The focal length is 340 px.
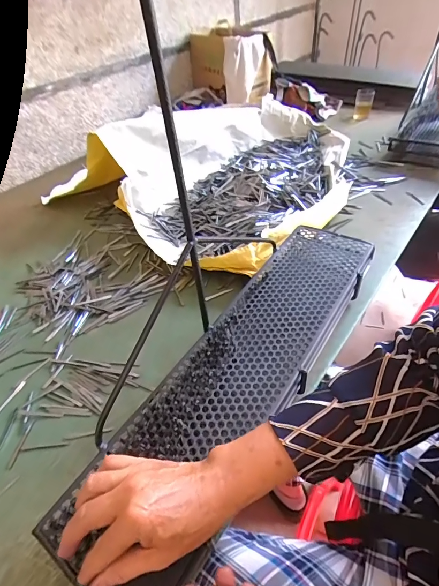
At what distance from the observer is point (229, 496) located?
10.91 inches

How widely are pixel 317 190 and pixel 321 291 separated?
407 mm

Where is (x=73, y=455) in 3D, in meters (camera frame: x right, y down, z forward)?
(-0.195, 0.217, 0.449)

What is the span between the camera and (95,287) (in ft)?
2.260

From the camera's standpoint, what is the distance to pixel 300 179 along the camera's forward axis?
88.3 cm

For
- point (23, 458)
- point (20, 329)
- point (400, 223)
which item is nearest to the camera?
point (23, 458)

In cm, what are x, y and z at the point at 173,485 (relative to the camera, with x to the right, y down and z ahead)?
(-3.7, 15.6, 27.4)

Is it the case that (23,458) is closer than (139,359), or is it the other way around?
(23,458)

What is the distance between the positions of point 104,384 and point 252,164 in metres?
0.702

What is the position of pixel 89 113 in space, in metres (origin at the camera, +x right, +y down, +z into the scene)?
(-0.470, -0.648, 1.220)

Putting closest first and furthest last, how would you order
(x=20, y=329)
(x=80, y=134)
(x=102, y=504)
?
(x=102, y=504) < (x=20, y=329) < (x=80, y=134)

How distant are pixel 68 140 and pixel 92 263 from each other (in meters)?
0.679

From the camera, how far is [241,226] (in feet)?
2.417

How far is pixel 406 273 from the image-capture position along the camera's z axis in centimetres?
111.3

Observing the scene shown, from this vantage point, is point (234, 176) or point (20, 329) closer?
point (20, 329)

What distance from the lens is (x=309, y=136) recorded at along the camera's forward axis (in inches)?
44.81

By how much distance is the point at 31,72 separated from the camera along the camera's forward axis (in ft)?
3.362

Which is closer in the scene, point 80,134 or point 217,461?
point 217,461

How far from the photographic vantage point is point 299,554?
0.413 m

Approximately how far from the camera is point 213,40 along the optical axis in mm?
1376

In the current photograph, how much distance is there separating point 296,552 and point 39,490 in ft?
1.079

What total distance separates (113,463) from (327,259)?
455 mm

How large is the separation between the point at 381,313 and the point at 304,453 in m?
1.248
